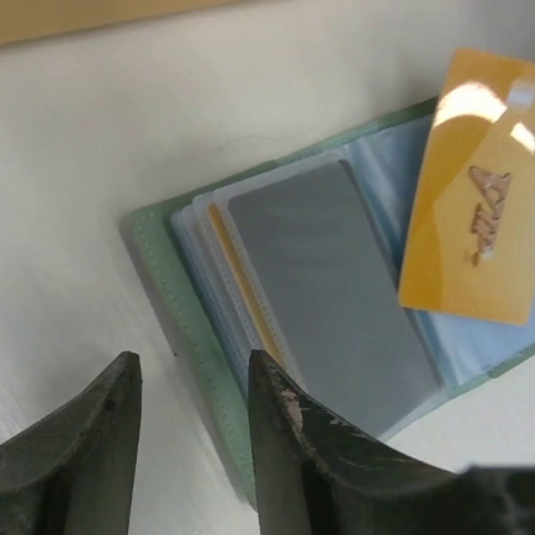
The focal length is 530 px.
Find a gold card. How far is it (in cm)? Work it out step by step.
Pixel: (491, 191)
Opposite edges: (461, 315), (523, 61)
Apparent size = √((523 − 461)² + (315 − 61)²) = 261 px
Physical size ≈ 8.4 cm
Distance = focal length × physical size ÷ apparent size = 530 × 8.4 ÷ 261 = 17.1 cm
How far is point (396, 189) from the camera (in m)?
0.187
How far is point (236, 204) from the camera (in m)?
0.162
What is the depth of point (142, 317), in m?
0.169
